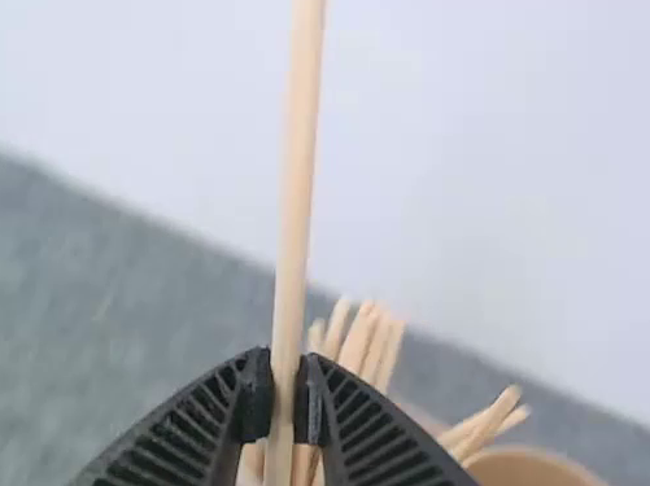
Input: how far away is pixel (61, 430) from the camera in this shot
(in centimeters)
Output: about 34.5 centimeters
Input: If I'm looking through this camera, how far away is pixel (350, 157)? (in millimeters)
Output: about 432 millimeters
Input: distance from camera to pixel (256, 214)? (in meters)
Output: about 0.479 meters
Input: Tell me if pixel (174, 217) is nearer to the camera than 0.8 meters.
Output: yep
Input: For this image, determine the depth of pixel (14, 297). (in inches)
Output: about 16.1 inches
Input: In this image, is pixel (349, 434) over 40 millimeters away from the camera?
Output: yep
